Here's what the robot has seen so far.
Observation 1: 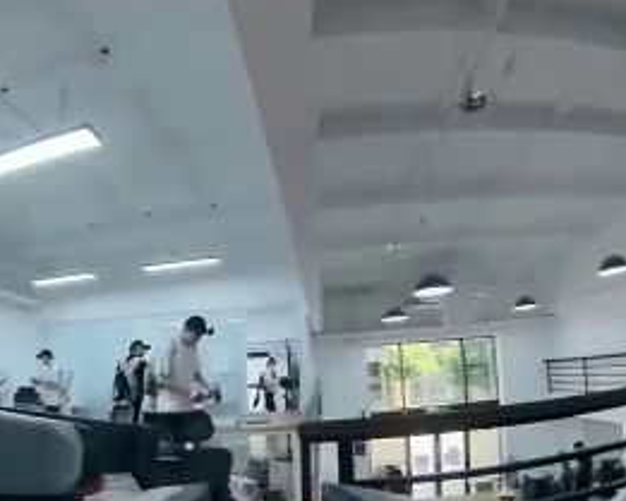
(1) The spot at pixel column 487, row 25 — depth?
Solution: 2.50 m
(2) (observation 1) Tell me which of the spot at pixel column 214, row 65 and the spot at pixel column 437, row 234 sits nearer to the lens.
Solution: the spot at pixel column 214, row 65
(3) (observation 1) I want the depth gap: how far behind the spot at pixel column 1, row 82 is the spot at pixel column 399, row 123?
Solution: 1.53 m
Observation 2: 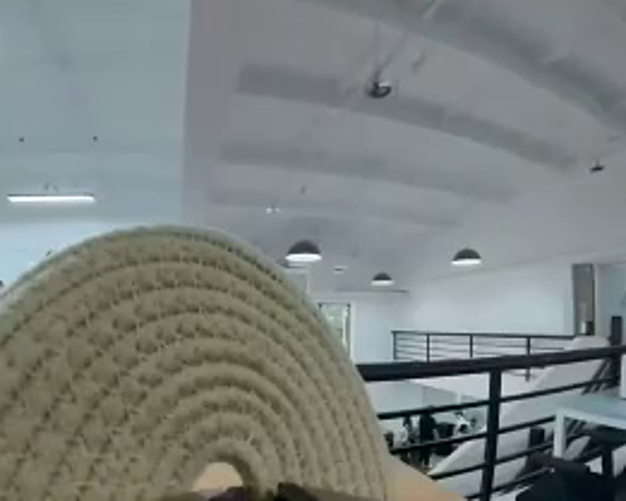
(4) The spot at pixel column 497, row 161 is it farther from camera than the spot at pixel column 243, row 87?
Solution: yes
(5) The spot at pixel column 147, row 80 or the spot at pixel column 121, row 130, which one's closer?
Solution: the spot at pixel column 147, row 80
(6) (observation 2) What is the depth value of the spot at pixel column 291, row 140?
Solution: 4.89 m
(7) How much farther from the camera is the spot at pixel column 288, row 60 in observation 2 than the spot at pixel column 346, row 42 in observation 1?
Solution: 0.60 m
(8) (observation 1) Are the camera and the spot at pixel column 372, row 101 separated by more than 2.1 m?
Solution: yes
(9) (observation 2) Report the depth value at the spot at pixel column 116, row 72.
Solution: 3.17 m
